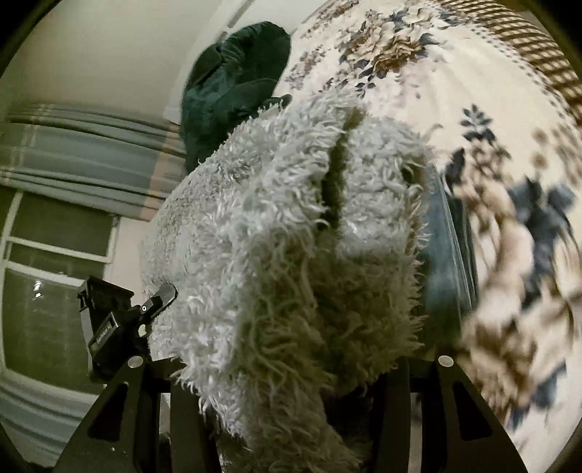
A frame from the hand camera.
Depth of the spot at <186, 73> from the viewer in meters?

1.10

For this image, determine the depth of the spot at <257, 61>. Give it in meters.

0.82

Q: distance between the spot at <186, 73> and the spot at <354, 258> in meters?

1.78

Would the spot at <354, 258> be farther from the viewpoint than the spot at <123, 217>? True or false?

False

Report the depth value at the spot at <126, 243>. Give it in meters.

1.39

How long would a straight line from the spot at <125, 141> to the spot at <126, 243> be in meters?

0.93

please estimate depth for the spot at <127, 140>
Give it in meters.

1.43

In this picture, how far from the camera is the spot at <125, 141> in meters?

1.41

